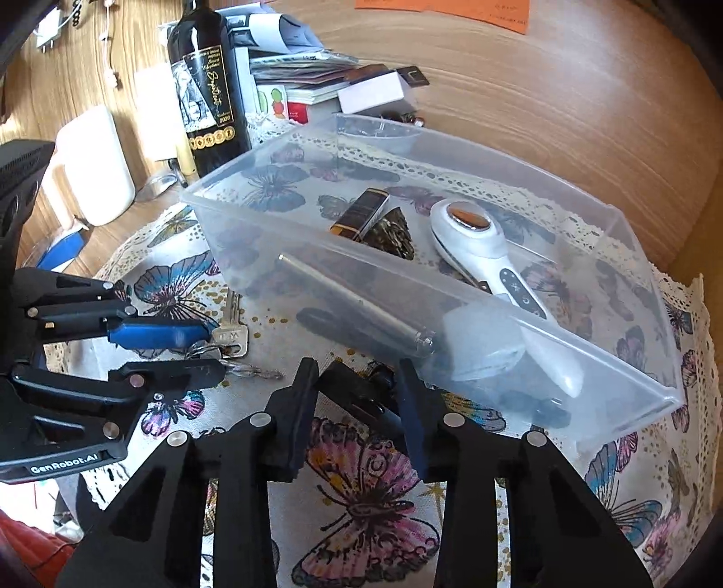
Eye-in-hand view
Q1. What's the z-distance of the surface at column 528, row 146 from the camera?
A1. 24.8 cm, roughly.

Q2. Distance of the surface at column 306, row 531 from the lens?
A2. Roughly 8.7 cm.

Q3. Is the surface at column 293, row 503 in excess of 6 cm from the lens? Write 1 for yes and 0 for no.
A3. 1

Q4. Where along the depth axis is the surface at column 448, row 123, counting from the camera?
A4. Maybe 28.1 cm.

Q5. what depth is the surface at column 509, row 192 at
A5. Estimated at 23.8 cm.

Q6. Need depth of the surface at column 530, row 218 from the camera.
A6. Depth: 23.2 cm.

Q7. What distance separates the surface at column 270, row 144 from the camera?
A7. About 15.1 cm.

